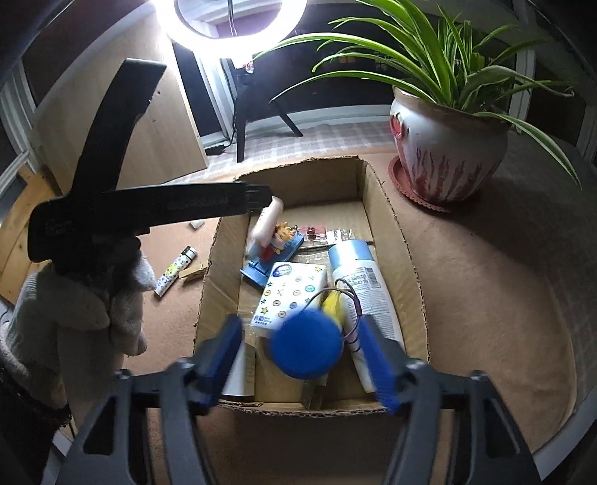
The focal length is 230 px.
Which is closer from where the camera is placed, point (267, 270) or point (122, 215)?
point (122, 215)

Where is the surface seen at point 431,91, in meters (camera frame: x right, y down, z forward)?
(0.144, -0.182, 0.169)

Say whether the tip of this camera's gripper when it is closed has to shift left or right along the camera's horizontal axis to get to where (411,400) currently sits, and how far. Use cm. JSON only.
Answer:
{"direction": "right", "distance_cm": 3.6}

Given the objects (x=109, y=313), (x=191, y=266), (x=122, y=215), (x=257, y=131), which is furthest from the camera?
(x=257, y=131)

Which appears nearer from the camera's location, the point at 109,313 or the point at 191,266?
the point at 109,313

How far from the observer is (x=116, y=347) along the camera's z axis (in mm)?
106

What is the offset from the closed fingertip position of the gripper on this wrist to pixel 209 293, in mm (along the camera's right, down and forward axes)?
(-81, -5, 64)

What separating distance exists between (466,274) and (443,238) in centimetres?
5.5

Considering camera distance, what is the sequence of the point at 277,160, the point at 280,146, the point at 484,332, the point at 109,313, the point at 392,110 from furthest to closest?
the point at 280,146
the point at 277,160
the point at 392,110
the point at 484,332
the point at 109,313

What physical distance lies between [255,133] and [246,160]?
141 mm

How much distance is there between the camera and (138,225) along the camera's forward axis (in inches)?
3.34

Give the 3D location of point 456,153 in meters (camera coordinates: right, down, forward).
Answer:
(0.164, -0.110, 0.180)

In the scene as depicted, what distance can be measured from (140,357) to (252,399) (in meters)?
0.167

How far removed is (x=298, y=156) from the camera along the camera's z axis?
40.4 cm

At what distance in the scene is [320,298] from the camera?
19.4 centimetres

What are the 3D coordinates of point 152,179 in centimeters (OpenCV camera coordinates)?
(-35.5, -19.2, 45.0)

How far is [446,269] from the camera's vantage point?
22.3 centimetres

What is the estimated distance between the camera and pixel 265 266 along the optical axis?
25.4 cm

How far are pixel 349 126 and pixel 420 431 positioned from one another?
0.548 metres

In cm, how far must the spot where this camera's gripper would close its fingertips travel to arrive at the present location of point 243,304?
12.8

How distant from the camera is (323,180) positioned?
284 mm

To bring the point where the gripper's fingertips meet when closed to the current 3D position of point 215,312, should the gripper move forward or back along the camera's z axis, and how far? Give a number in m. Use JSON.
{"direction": "forward", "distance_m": 0.066}

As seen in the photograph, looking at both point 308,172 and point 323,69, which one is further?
point 323,69

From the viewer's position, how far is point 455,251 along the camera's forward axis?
9.15 inches

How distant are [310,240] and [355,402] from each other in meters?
0.181

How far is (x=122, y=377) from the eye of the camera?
0.060 m
